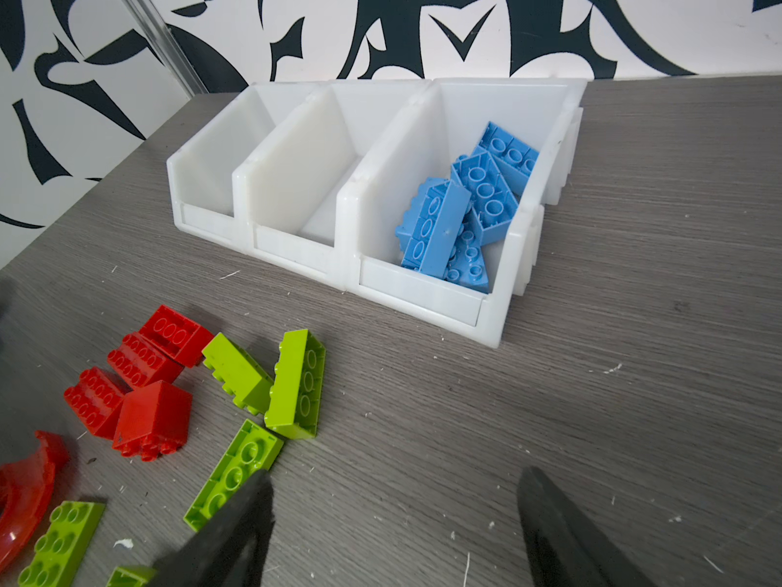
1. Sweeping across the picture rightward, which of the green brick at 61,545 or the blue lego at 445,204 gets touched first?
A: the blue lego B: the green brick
B
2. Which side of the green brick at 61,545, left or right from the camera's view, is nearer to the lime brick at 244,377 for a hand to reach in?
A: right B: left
A
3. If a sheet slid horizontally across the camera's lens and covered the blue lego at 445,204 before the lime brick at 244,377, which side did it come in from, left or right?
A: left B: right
B
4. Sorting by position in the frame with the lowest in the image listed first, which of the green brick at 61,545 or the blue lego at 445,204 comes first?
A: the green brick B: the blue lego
A
